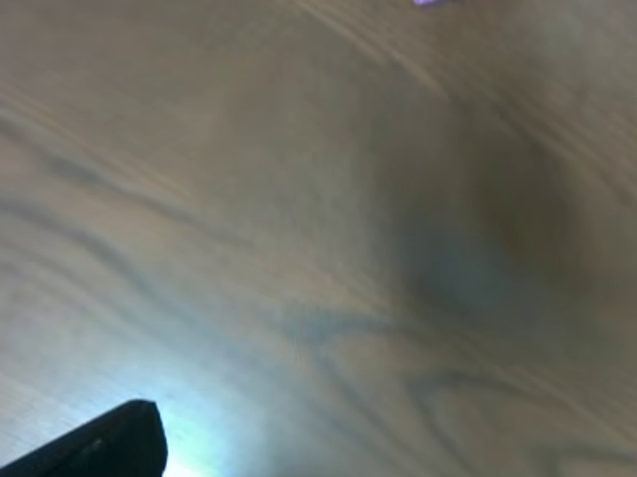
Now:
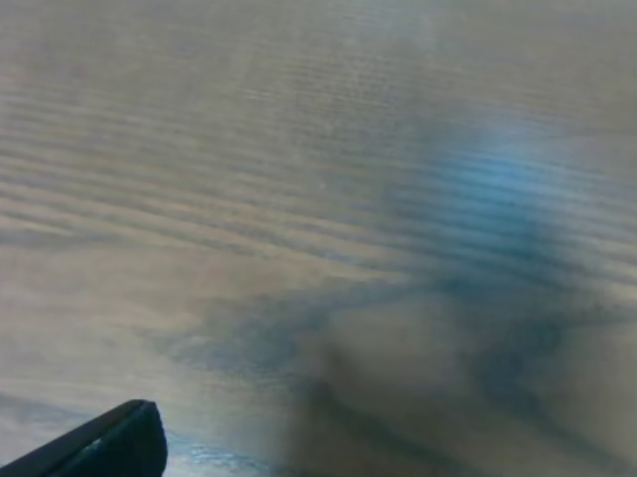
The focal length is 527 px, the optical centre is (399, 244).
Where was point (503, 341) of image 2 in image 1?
[427, 373]
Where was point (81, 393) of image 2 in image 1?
[216, 323]
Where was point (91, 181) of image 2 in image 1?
[246, 205]
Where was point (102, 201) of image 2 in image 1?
[250, 219]
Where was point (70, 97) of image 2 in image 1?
[247, 144]
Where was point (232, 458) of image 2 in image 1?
[278, 381]
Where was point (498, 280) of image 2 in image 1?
[439, 341]
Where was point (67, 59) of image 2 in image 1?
[250, 116]
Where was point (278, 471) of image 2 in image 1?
[298, 395]
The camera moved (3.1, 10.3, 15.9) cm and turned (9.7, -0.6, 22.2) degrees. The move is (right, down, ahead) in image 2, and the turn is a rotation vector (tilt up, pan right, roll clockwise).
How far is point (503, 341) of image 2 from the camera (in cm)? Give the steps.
Match in image 1: (427, 373)
Lens distortion: small
With the camera's turn undone = (427, 373) rotated by (-9.7, 0.6, -22.2) degrees = (501, 448)
Parallax in y = 448 - 341 = 107 px
Pixels from centre = 448 - 244 = 204 px
Depth = (focal length × move down - pixels from centre × move ahead) / parallax = (527 × 10.3 - 204 × 15.9) / 107 = (5428.1 - 3243.6) / 107 = 2184.5 / 107 = 20.4 cm
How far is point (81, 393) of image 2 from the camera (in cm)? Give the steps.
Match in image 1: (216, 323)
Lens distortion: small
With the camera's turn undone = (216, 323) rotated by (-9.7, 0.6, -22.2) degrees = (276, 482)
Parallax in x = 276 - 81 = 195 px
Pixels from centre = 276 - 399 = -123 px
Depth = (focal length × move right - pixels from centre × move ahead) / parallax = (527 × 3.1 - (-123) × 15.9) / 195 = (1633.7 - (-1955.7)) / 195 = 3589.4 / 195 = 18.4 cm
